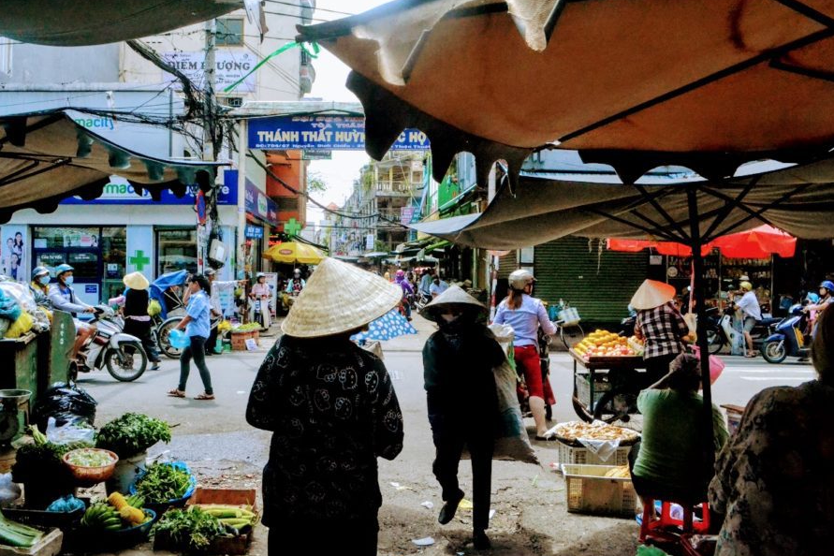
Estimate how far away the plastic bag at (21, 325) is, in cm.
649.2
